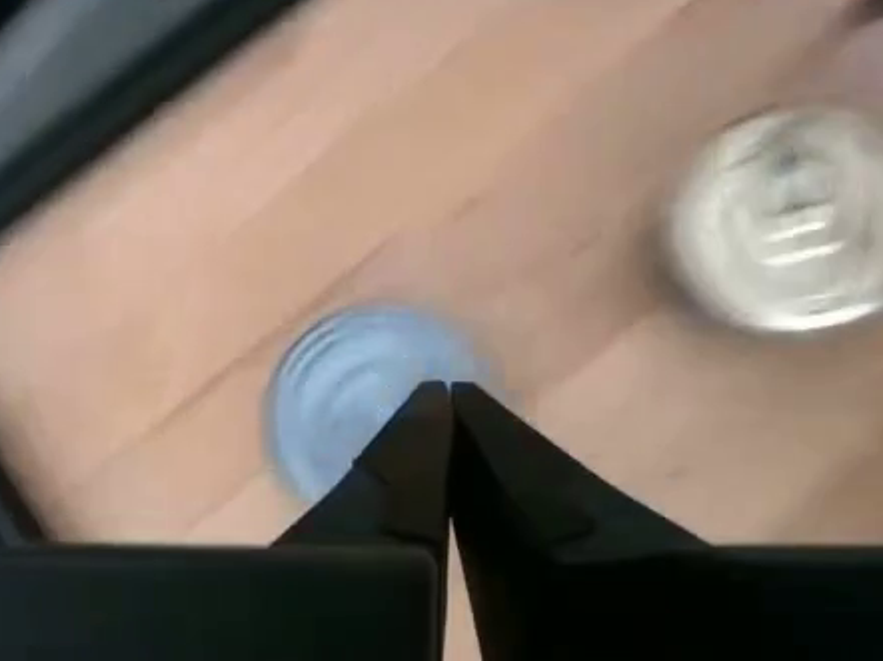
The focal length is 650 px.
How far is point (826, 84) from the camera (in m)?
0.277
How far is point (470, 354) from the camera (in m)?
0.277
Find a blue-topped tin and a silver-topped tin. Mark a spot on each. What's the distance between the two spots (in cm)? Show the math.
Blue-topped tin: pixel (336, 392), depth: about 28.0 cm
Silver-topped tin: pixel (804, 242), depth: about 22.6 cm
Difference in the image plane: about 17.8 cm
Depth difference = 28.0 - 22.6 = 5.4 cm
Total distance = sqrt(difference in the image plane^2 + depth difference^2) = sqrt(17.8^2 + 5.4^2) = 18.6 cm
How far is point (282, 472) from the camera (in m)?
0.278
